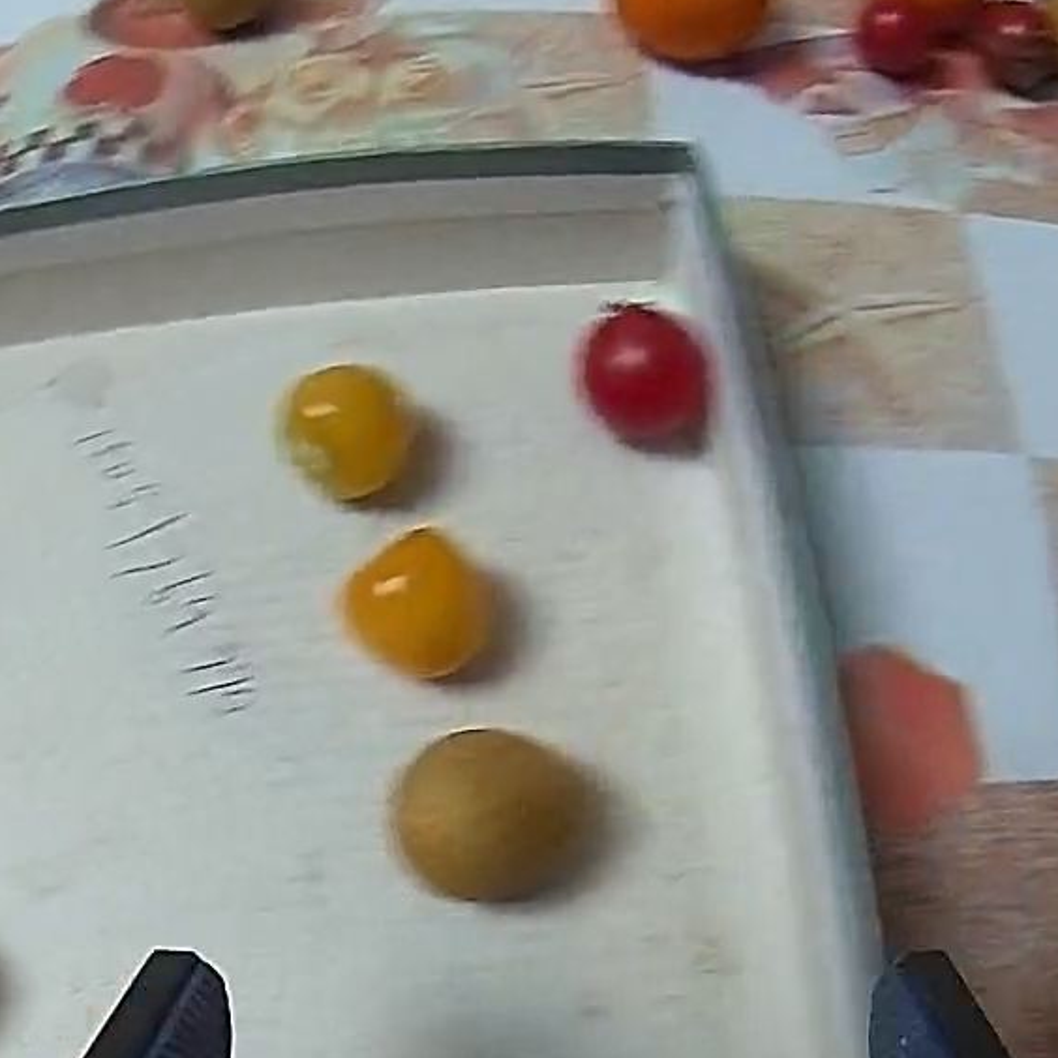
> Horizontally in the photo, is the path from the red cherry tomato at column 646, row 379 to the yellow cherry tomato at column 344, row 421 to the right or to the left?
Left.
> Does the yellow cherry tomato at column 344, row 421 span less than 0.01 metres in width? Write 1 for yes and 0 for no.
0
